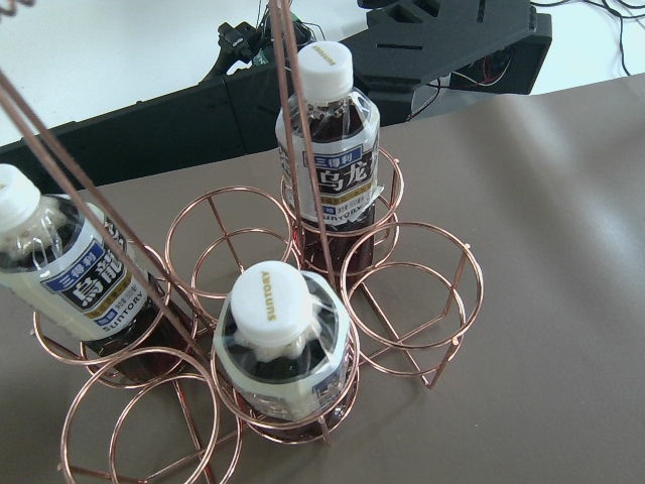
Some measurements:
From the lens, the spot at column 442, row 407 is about 357 mm away.
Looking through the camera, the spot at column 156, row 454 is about 352 mm away.
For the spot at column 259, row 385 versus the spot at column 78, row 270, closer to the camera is the spot at column 259, row 385.
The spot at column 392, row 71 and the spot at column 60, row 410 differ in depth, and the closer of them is the spot at column 60, row 410.
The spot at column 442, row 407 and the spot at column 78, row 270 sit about 270 mm from each other.
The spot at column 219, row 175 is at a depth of 489 mm.
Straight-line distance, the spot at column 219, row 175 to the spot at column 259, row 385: 320 mm.
